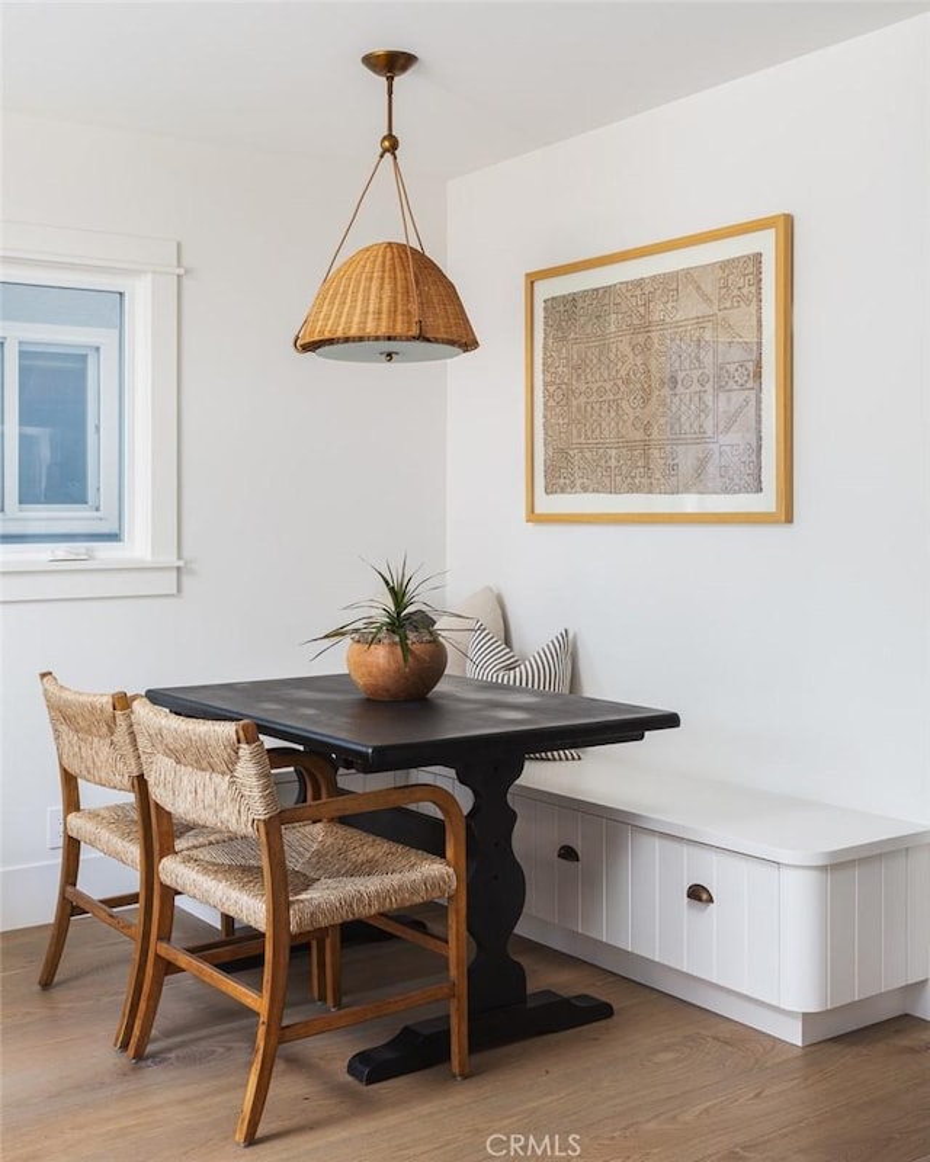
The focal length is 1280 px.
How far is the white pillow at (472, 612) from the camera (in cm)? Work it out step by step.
Edges: (490, 586), (449, 674)
True size ≈ 34.2 cm
Size in the image = √((490 - 449)² + (674 - 586)²) = 97 px
Depth = focal length · true size / size in the image = 1280 · 34.2 / 97 = 451.3 cm
